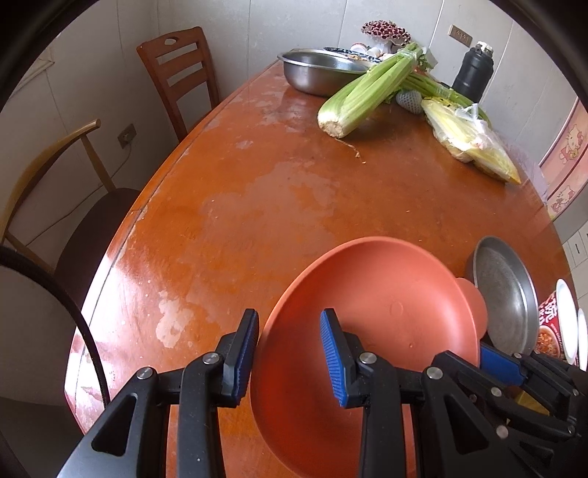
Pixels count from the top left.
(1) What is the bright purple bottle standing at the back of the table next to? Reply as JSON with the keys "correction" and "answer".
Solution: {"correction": "The bottle is black, not bright purple.", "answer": "It stands next to leafy green vegetables."}
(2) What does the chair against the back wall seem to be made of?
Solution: Wood
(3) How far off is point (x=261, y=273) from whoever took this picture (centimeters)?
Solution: 15.2
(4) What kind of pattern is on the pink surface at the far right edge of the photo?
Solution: A floral pattern
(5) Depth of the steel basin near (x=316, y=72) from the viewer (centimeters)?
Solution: 25.8
